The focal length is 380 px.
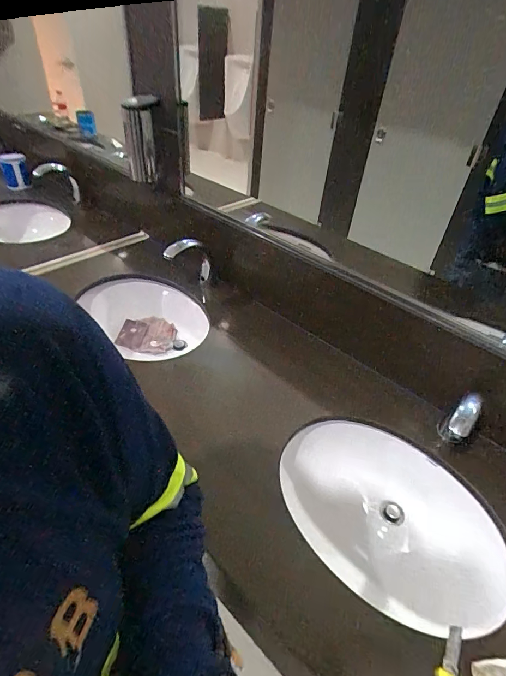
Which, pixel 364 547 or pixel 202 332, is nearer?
pixel 364 547

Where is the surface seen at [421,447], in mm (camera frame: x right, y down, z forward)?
(373, 242, 841)

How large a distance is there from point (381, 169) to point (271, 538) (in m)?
0.90

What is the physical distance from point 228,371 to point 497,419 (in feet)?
1.96

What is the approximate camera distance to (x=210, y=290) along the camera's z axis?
4.099 ft

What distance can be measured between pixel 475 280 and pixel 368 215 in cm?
52.0

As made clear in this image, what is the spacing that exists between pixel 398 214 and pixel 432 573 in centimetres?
93.9

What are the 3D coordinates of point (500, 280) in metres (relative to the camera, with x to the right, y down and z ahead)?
(0.893, -0.205, 1.372)

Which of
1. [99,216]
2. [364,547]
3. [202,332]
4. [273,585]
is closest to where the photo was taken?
[273,585]

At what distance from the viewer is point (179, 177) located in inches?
45.58

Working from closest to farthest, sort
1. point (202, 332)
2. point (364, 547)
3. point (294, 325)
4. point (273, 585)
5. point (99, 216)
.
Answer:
point (273, 585) → point (364, 547) → point (294, 325) → point (202, 332) → point (99, 216)

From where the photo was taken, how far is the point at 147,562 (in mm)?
314

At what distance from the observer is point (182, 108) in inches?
41.02

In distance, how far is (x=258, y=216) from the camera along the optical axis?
121.4cm

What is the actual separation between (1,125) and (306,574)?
2.22m

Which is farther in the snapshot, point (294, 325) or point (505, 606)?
point (294, 325)

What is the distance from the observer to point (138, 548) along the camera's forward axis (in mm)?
317

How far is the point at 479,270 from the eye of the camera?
135.8cm

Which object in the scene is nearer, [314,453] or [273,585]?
[273,585]

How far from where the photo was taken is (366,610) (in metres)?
0.57

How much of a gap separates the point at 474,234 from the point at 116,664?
139.9 cm

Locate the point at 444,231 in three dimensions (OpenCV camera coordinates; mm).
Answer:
(600, -332, 1192)

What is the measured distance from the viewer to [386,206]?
1095mm
